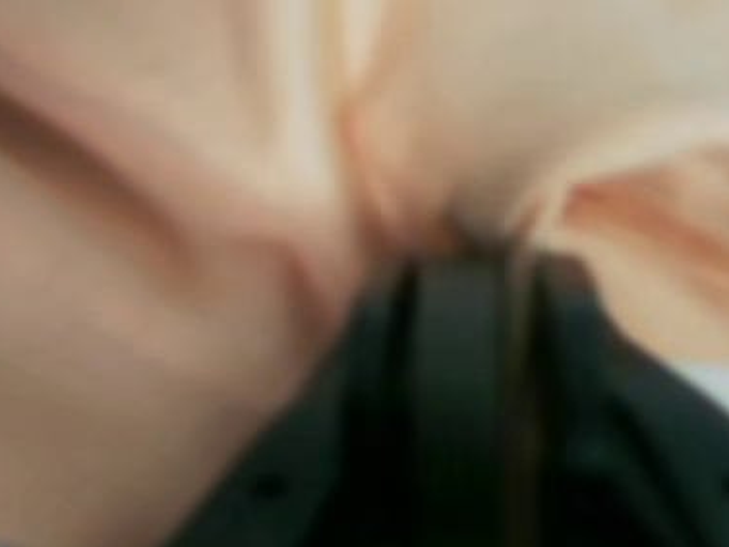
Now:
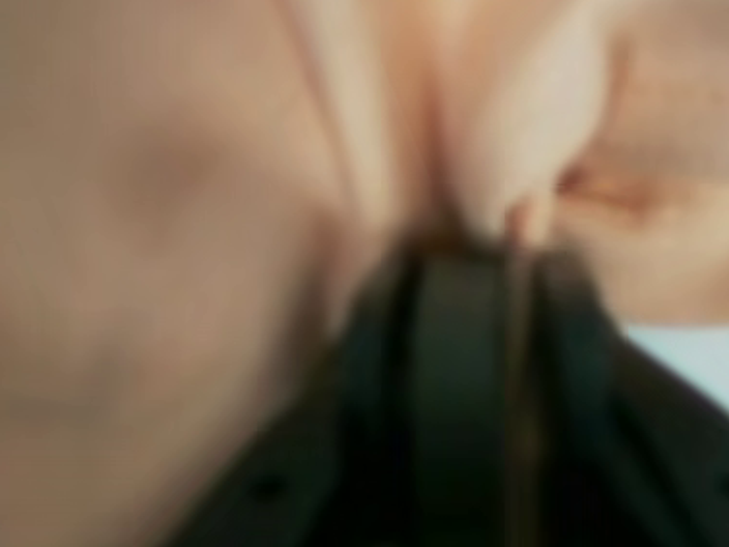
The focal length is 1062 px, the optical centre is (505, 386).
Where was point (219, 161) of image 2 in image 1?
out of view
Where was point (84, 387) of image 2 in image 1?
out of view
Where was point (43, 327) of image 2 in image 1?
out of view
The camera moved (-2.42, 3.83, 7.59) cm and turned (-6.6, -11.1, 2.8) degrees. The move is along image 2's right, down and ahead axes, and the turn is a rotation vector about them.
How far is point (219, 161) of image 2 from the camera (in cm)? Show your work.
Same point in image 1: out of view, so can't triangulate
Depth ≈ 12.5 cm
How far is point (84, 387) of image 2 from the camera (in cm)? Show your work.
Same point in image 1: out of view, so can't triangulate
Depth ≈ 13.2 cm
